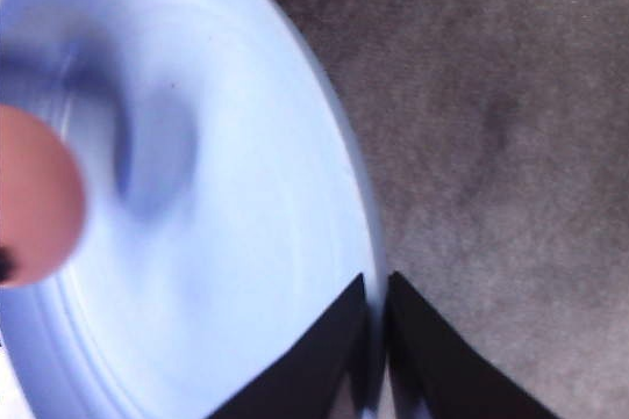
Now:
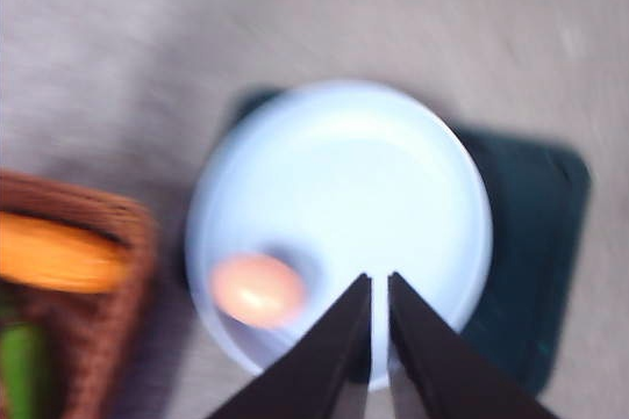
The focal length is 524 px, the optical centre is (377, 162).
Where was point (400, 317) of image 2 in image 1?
on the gripper
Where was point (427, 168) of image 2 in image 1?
out of view
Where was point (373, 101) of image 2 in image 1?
out of view
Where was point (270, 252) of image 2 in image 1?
out of view
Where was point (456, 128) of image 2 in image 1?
out of view
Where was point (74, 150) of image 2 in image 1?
out of view
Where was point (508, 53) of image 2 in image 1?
out of view
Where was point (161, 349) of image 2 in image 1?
out of view
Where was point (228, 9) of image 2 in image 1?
out of view
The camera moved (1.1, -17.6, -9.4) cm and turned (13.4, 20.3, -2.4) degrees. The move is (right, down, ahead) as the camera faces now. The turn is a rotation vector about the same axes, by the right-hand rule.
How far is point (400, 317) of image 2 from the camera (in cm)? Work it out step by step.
Same point in image 1: it moves with the camera, so can't triangulate
Depth ≈ 9.8 cm
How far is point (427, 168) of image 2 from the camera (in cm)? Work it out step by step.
Same point in image 1: out of view, so can't triangulate
Depth ≈ 34.8 cm
